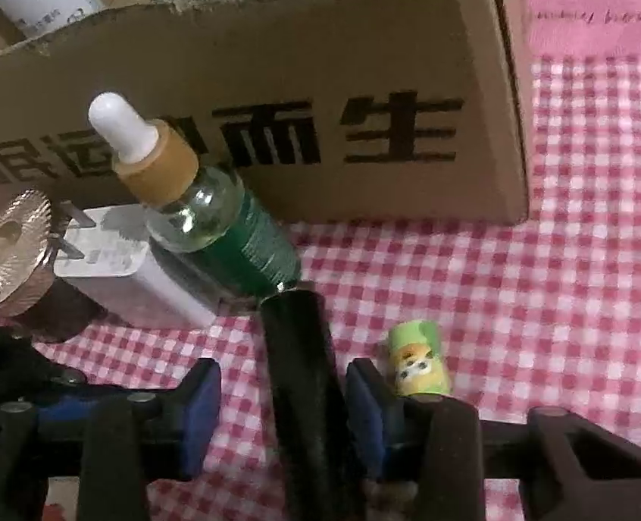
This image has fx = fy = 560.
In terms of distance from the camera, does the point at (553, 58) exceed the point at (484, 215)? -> yes
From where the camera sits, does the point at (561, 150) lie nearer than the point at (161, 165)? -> no
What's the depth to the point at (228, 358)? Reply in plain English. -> 20.2 cm, roughly.
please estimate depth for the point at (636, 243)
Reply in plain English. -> Approximately 16.4 cm.
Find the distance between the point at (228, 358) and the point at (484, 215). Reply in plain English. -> Straight line: 10.3 cm.
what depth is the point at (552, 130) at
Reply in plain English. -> Maybe 19.6 cm.
